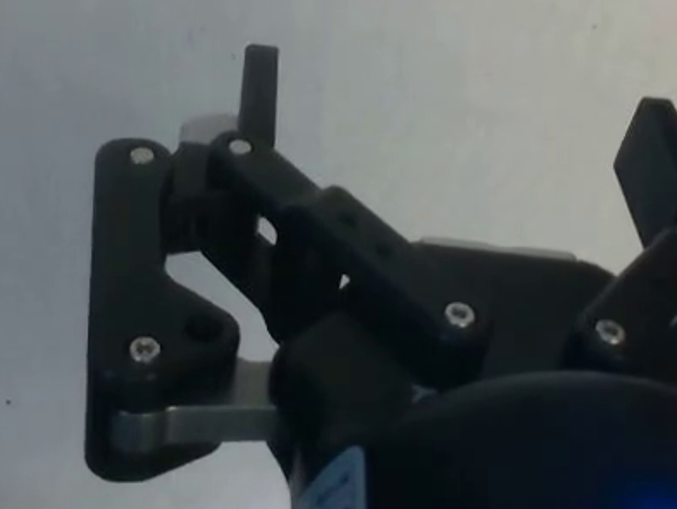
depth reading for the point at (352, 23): 43cm
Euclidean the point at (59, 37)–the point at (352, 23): 12cm
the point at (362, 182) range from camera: 48cm
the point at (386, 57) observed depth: 44cm
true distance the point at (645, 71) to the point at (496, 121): 6cm
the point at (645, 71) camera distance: 45cm
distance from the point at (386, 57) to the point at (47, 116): 15cm
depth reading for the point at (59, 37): 43cm
